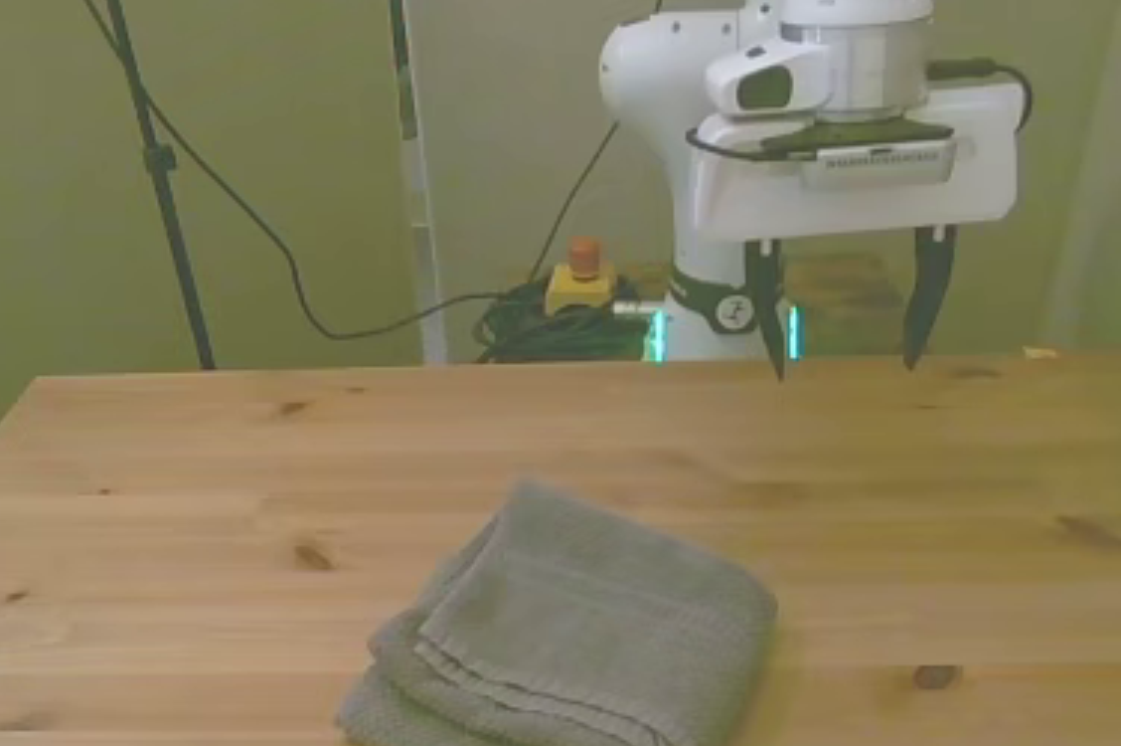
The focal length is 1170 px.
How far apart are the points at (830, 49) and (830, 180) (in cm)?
8.2
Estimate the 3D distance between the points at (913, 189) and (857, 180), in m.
0.04
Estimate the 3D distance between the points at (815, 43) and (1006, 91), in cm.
13.0
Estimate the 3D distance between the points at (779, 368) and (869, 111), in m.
0.18
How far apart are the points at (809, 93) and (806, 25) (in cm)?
3.7
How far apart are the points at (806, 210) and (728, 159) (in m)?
0.06
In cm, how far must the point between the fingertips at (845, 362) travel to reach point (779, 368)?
4.7
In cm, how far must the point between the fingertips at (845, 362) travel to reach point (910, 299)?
5.8
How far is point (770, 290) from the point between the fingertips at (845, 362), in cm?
7.9
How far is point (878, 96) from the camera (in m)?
0.66
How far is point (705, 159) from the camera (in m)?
0.69
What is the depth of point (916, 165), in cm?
70.2
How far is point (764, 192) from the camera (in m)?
0.71
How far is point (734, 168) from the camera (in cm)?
70.1
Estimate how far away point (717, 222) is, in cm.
71.5
